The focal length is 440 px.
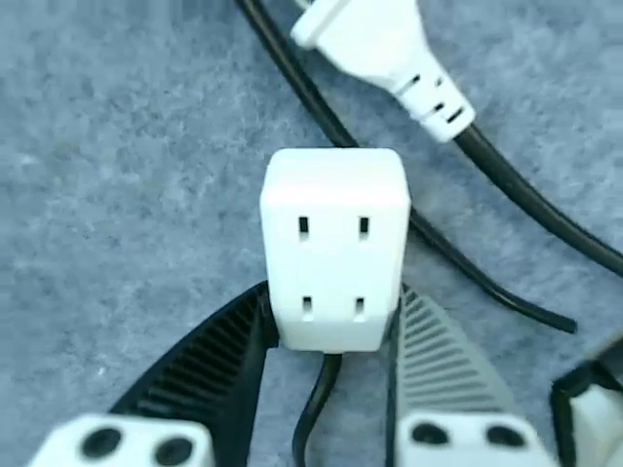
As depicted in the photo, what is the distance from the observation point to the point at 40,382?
14.1cm

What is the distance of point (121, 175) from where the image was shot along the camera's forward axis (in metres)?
0.11

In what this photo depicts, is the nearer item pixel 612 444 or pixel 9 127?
pixel 9 127

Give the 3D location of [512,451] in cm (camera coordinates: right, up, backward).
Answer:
(3.2, -3.5, -7.0)

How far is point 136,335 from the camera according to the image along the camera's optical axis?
0.433 ft

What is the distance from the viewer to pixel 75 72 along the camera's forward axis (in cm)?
10.0

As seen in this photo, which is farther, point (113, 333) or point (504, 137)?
point (113, 333)

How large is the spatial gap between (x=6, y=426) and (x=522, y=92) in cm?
18.8

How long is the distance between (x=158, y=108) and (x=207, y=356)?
0.190ft

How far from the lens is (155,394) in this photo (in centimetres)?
8.5

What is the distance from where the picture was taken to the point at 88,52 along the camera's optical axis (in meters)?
0.10

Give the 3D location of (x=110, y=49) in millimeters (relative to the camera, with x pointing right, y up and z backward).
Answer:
(-44, 41, -98)

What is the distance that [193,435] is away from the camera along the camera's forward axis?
0.07 metres

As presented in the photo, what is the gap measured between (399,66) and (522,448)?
71 mm

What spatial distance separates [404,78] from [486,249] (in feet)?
0.18

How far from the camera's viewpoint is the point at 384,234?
0.305 ft

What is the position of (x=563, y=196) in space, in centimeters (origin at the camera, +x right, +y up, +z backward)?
(6.3, 0.9, -11.2)

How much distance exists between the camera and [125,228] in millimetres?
117

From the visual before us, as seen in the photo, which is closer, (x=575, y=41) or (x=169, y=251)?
(x=575, y=41)

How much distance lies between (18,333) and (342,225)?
0.11 m

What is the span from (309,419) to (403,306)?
0.169ft
